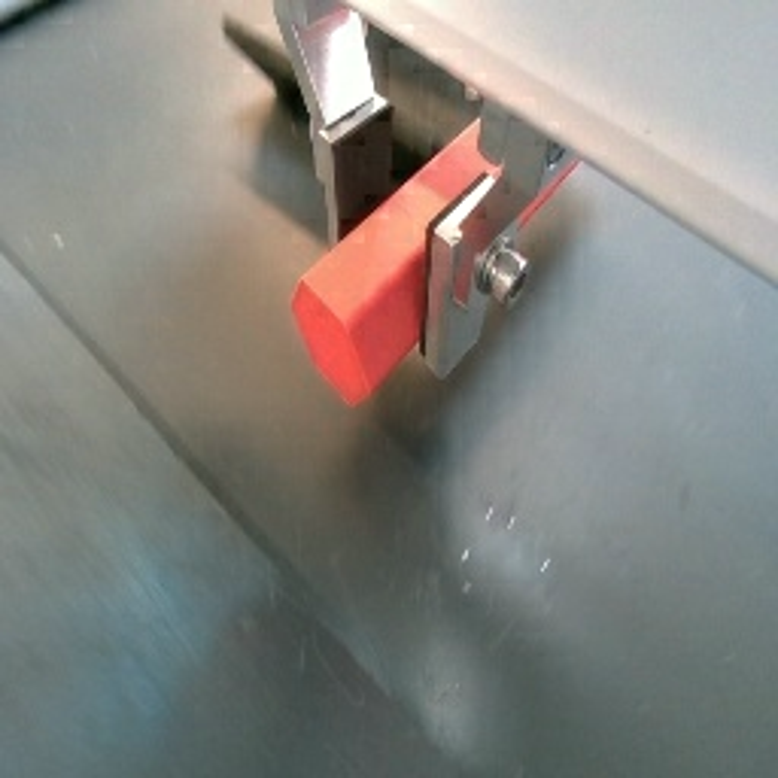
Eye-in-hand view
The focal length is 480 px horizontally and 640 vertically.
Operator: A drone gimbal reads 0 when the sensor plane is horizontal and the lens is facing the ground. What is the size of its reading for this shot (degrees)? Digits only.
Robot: 35
